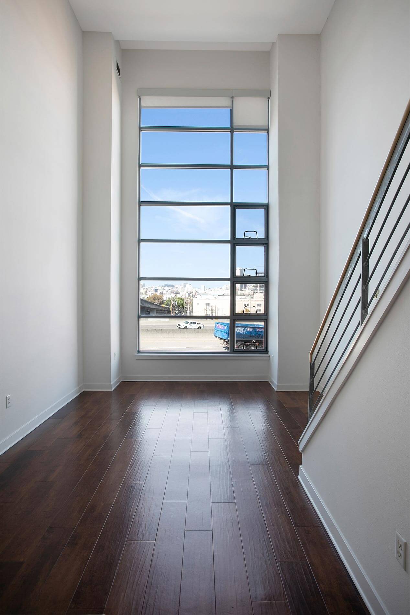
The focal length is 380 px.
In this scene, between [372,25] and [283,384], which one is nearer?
[372,25]

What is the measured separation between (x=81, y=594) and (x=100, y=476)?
3.63 ft

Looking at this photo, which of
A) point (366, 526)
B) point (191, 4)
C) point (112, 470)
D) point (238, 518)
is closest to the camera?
point (366, 526)

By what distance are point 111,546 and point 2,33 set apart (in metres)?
3.79

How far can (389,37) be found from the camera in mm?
3318

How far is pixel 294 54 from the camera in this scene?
5188mm

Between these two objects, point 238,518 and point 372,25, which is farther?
point 372,25

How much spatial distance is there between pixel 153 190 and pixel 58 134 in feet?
5.96

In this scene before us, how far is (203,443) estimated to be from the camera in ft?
11.1

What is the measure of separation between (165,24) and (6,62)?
9.10 ft

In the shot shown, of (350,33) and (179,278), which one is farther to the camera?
(179,278)

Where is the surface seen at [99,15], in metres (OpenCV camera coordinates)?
(-1.35, -3.71, 4.83)

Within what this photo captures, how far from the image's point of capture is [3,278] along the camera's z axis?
3139 mm

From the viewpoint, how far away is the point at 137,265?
19.0ft

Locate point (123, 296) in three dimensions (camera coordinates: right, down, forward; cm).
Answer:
(-124, -17, 575)

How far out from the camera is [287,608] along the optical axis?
1.60 m

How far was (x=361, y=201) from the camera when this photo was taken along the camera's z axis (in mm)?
3918

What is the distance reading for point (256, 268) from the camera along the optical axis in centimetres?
590

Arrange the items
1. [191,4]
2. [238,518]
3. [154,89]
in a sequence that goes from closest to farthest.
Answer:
[238,518] → [191,4] → [154,89]

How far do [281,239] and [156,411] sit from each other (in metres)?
2.81

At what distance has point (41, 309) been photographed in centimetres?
386

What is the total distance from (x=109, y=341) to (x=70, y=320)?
2.15 ft

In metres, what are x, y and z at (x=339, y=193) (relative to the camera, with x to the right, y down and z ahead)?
(1.61, -1.37, 4.56)
